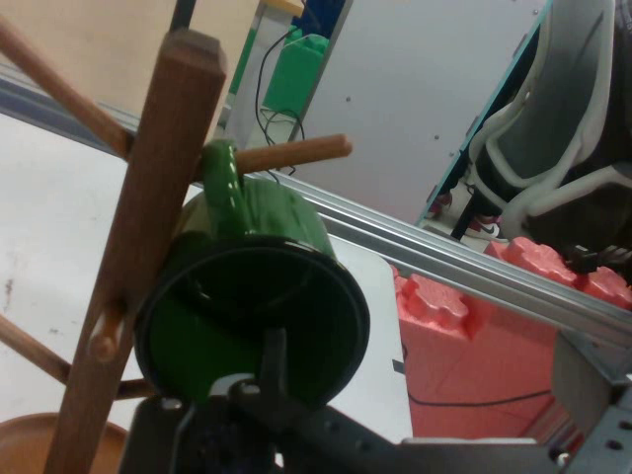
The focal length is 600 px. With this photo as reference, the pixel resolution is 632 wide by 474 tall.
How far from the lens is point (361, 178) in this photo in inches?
47.09

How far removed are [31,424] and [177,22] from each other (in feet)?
1.706

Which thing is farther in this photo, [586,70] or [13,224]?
[586,70]

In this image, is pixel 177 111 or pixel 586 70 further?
pixel 586 70

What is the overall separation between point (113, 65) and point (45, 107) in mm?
137

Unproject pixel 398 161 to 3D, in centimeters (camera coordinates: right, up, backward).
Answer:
(16.1, 14.7, -117.4)

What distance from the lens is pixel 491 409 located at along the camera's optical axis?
4.317 ft

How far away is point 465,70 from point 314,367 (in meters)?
0.927

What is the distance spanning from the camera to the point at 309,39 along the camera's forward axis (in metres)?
2.750

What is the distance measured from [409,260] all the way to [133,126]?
1.617 ft

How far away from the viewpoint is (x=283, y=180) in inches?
37.97

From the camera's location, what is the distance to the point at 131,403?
0.461 m

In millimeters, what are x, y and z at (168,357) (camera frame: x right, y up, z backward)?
(-63, -52, -256)

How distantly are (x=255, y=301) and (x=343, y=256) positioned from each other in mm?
465

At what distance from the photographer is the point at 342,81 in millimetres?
1104

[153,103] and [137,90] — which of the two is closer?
[153,103]

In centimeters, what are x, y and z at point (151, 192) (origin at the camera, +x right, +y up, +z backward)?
(-6.1, 1.6, -22.2)

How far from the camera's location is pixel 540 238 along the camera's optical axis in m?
1.453

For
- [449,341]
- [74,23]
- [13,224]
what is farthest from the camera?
[449,341]

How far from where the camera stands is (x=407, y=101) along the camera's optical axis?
1.112 metres

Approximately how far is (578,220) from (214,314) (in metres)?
1.308

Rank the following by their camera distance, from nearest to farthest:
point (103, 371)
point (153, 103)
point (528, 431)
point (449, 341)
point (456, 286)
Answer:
1. point (153, 103)
2. point (103, 371)
3. point (456, 286)
4. point (449, 341)
5. point (528, 431)

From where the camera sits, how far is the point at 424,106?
1.114 m
